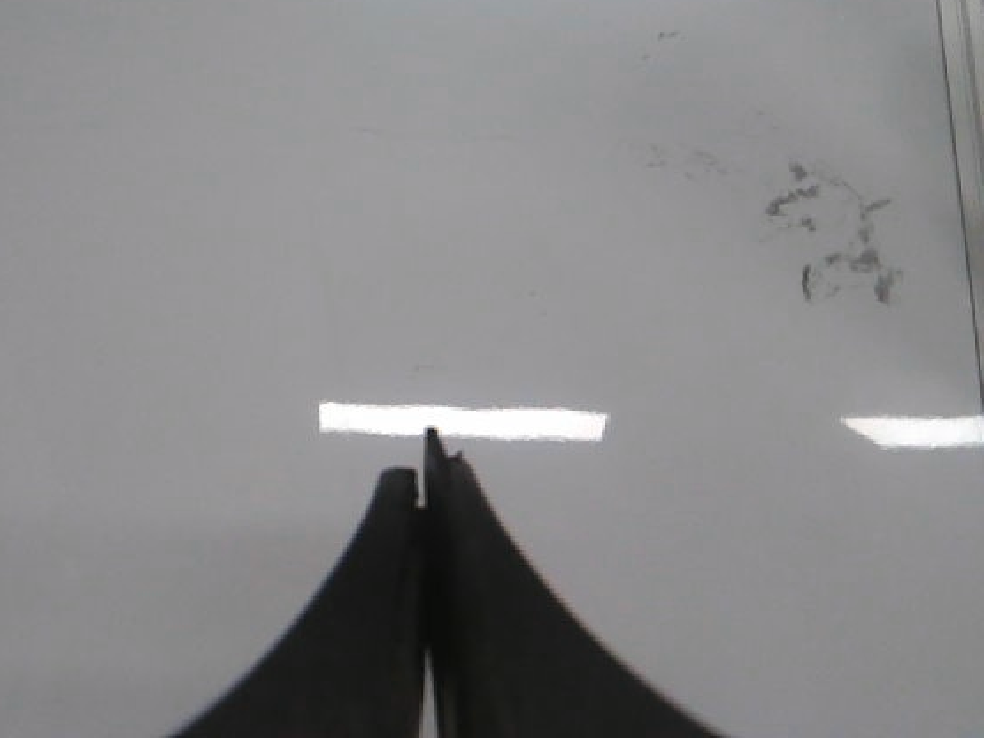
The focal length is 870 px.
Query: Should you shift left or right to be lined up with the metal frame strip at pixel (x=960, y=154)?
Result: right
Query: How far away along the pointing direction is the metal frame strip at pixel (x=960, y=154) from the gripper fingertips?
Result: 265 millimetres
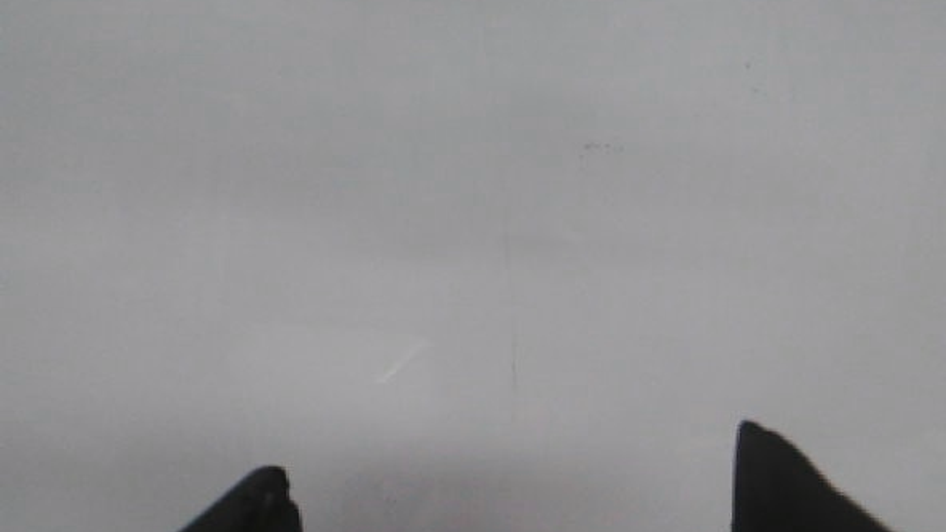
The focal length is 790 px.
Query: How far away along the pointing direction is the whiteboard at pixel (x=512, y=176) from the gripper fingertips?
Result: 175 millimetres
